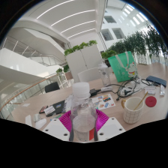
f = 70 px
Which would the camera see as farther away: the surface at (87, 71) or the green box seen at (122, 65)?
surface at (87, 71)
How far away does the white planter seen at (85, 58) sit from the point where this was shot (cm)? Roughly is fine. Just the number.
277
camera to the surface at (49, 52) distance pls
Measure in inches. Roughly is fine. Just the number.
180
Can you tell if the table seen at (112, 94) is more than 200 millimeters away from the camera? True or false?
True.
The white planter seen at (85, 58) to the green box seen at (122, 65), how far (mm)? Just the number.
2462
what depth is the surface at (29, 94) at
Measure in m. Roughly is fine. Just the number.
2.42
